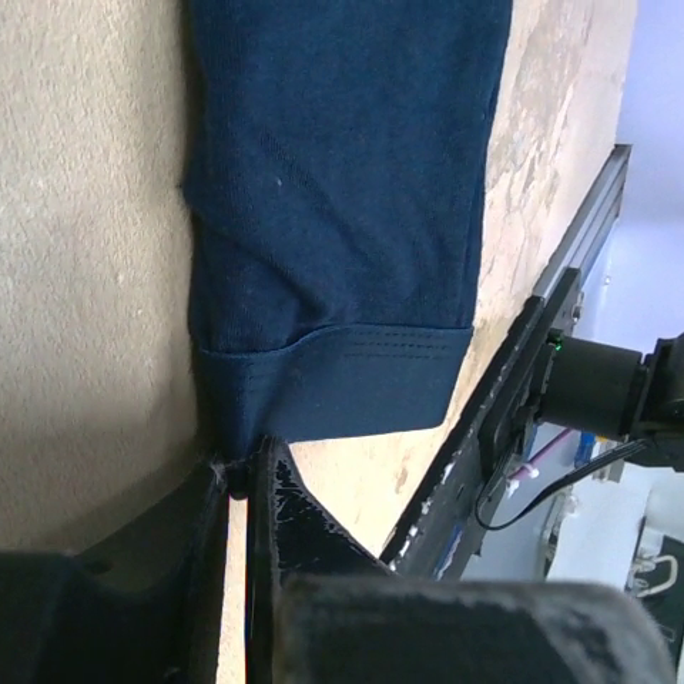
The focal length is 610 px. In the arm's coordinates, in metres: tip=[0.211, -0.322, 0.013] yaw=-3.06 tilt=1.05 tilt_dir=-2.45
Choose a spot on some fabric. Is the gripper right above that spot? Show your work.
Fabric: at (337, 167)
Where the gripper would land: (225, 441)
Error right in the picture ≈ 0.020 m
Error up in the picture ≈ 0.066 m
Picture right, in the arm's axes = (cos(yaw), sin(yaw)) = (cos(-3.06), sin(-3.06)) = (-0.997, -0.082)
Picture up, in the arm's axes = (-sin(yaw), cos(yaw)) = (0.082, -0.997)
Move = error right · picture right + error up · picture up = 0.020 · (-0.997, -0.082) + 0.066 · (0.082, -0.997) = (-0.015, -0.067) m
Target = tip + move = (0.211, -0.322) + (-0.015, -0.067) = (0.196, -0.389) m
Length of the move = √((-0.015)² + (-0.067)²) = 0.069 m
Lined up (within 0.02 m)? 0.069 ≥ 0.02, so no
